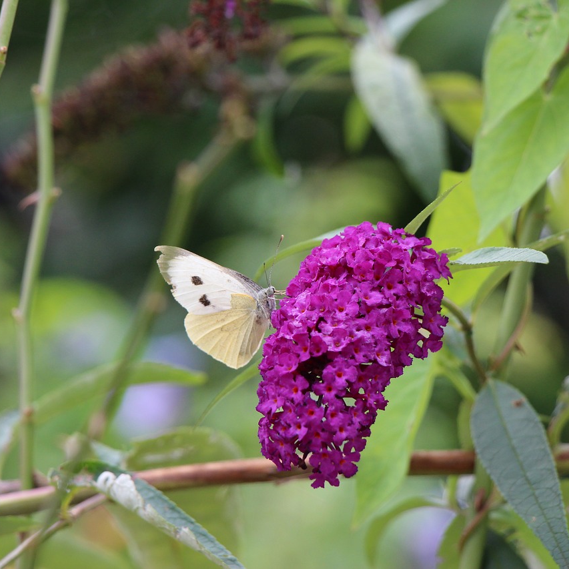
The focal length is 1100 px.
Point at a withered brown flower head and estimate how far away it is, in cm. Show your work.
Pixel: (129, 97)
Edges: (3, 164), (221, 53)
Size in the image = √((221 - 3)² + (164 - 53)²) = 245 px
Real size ≈ 7.2 cm
Distance = focal length · real size / size in the image = 1100 · 7.2 / 245 = 32.3 cm
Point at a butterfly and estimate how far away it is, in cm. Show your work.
Pixel: (217, 305)
Edges: (162, 245), (258, 349)
Size in the image = √((258 - 162)² + (349 - 245)²) = 142 px
Real size ≈ 3.3 cm
Distance = focal length · real size / size in the image = 1100 · 3.3 / 142 = 25.6 cm
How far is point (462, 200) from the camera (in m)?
0.231
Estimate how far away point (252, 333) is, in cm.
25.7
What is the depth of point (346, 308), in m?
0.190
